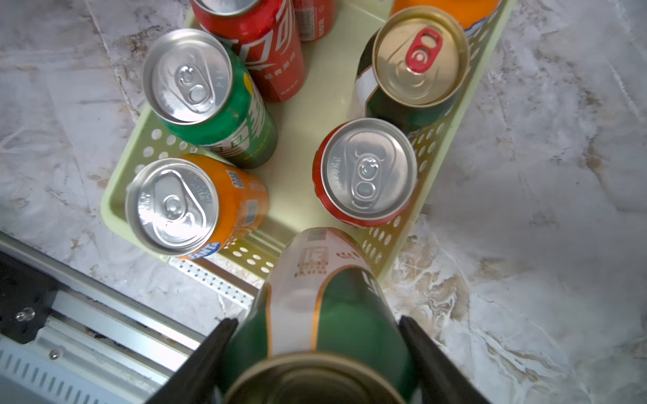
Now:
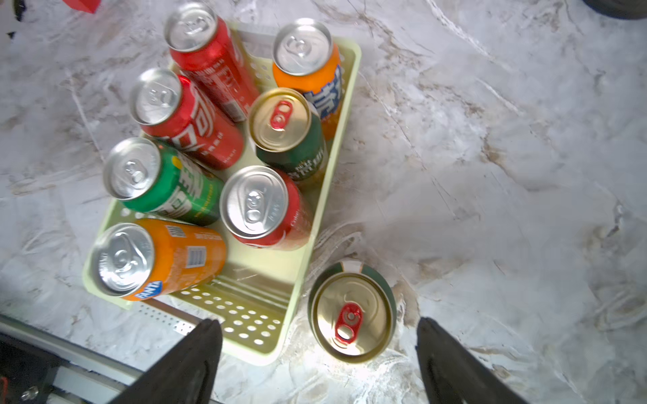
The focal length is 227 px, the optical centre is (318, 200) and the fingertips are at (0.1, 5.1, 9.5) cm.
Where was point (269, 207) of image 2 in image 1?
[387, 182]
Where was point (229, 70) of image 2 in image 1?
out of view
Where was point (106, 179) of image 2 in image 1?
[147, 84]
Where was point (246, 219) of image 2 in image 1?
[355, 191]
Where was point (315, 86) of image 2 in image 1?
[466, 18]
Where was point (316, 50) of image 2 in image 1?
out of view
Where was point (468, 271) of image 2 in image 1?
[529, 279]
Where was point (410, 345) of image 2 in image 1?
[452, 337]
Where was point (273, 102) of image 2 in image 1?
[414, 27]
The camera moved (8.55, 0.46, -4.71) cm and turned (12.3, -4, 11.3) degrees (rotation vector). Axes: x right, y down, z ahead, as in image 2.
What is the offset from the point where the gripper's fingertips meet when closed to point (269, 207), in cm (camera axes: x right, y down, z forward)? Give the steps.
Match in image 1: (387, 182)
Lens distortion: small
Without the rotation = (387, 182) rotated by (-12.3, 4, -11.3) degrees = (404, 216)
Parallax in x = 404 - 269 = 135 px
Pixels from centre = 404 - 318 = 86 px
Depth = (focal length * move right - pixels from centre * move ahead) / parallax = (227 * 8.55 - 86 * (-4.71)) / 135 = (1940.85 - (-405.06)) / 135 = 2345.91 / 135 = 17.4 cm
Right of the camera = (x - centre x) * depth / focal length = (269 - 318) * 17.4 / 227 = -3.8 cm
Down from the camera = (y - centre y) * depth / focal length = (207 - 200) * 17.4 / 227 = 0.5 cm
From the fingertips = (right, down, depth) - fingertips = (-3.8, 0.5, 17.4) - (0.1, 5.1, 9.5) = (-3.9, -4.6, 7.9) cm
If I closed now, would that point be between the fingertips? no
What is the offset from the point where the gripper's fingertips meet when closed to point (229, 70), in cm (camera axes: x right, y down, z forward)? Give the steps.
Match in image 1: out of view, so can't triangulate
Estimated depth ≈ 24.4 cm
Right of the camera ≈ -9.6 cm
Down from the camera ≈ -13.0 cm
From the fingertips = (right, down, depth) - fingertips = (-9.6, -13.0, 24.4) - (0.1, 5.1, 9.5) = (-9.7, -18.1, 14.9) cm
If I closed now, would that point be between the fingertips? no
